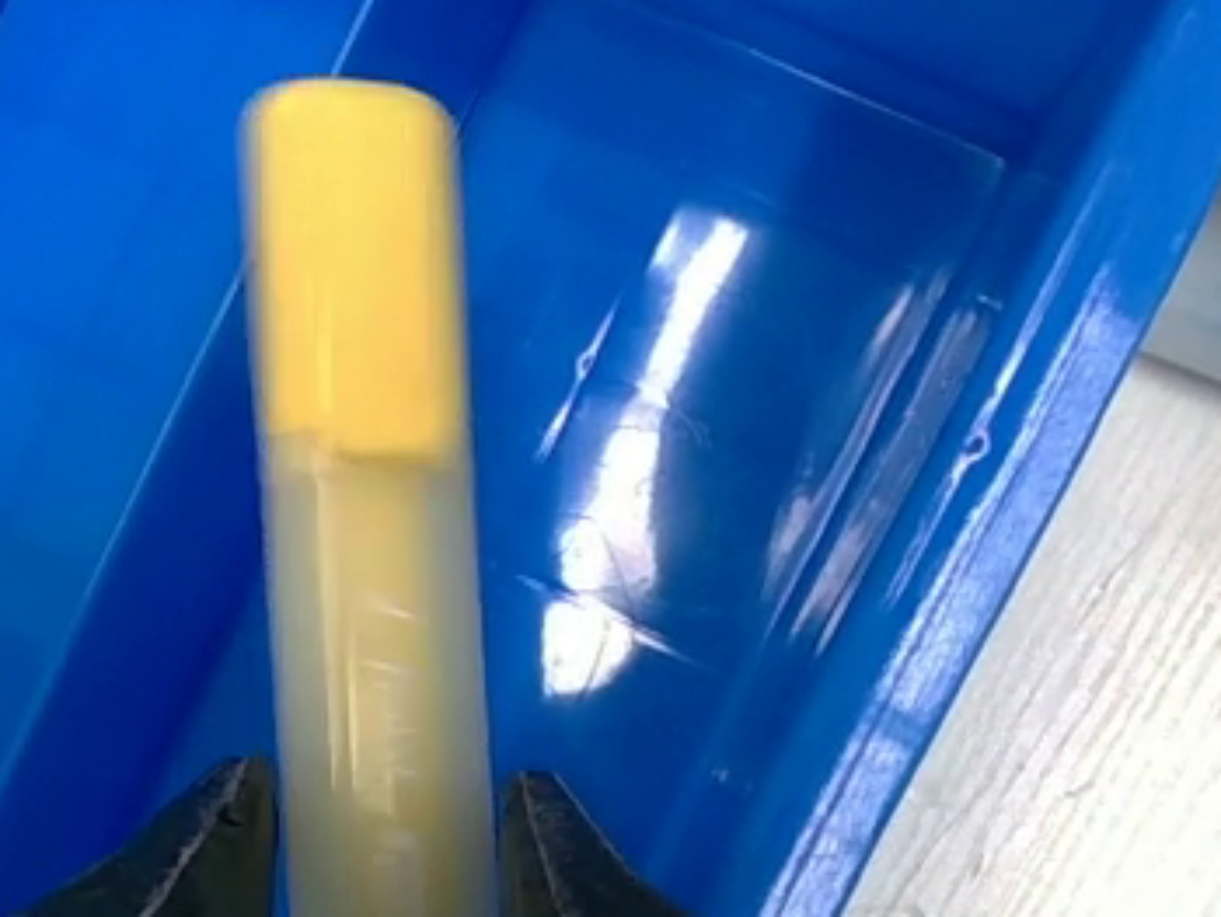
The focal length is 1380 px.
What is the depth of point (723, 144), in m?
0.209
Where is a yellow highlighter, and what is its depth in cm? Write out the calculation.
Location: (361, 496)
Edges: (271, 618), (476, 607)
Apparent size = sqrt((476 - 271)^2 + (618 - 607)^2) = 205 px
Physical size ≈ 2.3 cm
Depth = focal length * physical size / apparent size = 1380 * 2.3 / 205 = 15.5 cm
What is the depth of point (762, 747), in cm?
20.0
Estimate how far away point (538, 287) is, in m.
0.215
